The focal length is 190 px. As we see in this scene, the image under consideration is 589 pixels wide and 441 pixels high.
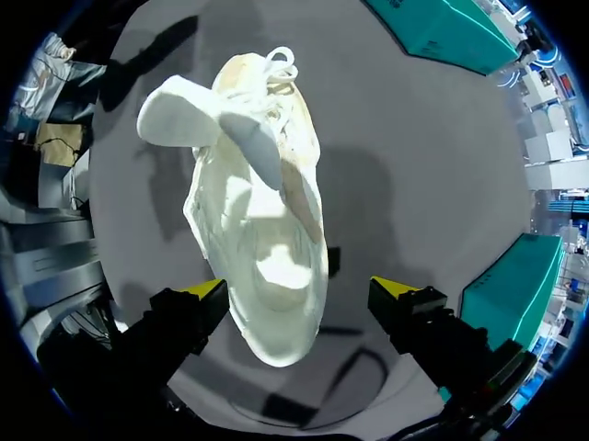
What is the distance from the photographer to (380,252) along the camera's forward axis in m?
0.218

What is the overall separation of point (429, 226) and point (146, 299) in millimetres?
427

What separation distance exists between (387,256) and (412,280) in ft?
0.194

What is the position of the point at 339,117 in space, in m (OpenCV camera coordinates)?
(0.048, -0.113, 0.211)

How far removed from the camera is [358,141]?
0.213 m

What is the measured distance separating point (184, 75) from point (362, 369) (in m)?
0.535

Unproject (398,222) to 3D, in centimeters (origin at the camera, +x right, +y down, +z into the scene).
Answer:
(12.2, 1.4, 21.7)

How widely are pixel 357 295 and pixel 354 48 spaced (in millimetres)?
351

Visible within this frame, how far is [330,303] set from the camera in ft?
0.716

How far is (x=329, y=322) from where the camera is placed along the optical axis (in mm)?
219

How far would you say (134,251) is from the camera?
209 mm

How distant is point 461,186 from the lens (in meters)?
0.218

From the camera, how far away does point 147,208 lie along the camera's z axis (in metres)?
0.208

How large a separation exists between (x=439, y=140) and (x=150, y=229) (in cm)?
42.5

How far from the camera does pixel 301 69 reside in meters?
0.207

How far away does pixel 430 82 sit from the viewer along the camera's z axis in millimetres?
211

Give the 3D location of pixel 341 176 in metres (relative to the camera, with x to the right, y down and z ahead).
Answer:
(0.049, -0.039, 0.214)

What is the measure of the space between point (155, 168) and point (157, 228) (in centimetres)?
8.0
